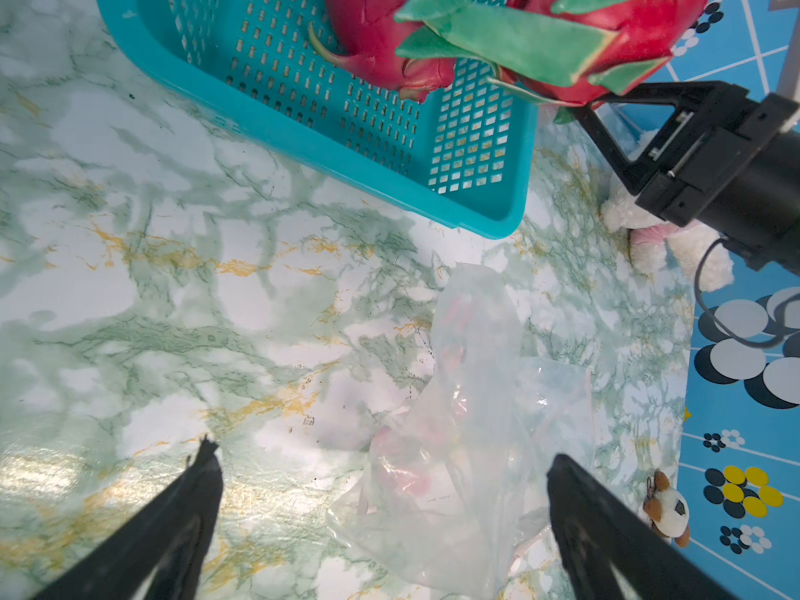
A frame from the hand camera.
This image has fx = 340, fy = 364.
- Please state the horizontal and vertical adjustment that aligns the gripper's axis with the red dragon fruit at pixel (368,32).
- Move 7 millimetres to the left and 128 millimetres up.
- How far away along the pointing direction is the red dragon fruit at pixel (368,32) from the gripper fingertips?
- The red dragon fruit at pixel (368,32): 221 millimetres.
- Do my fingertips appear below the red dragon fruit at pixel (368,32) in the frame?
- Yes.
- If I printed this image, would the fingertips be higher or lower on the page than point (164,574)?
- The fingertips are higher in the image.
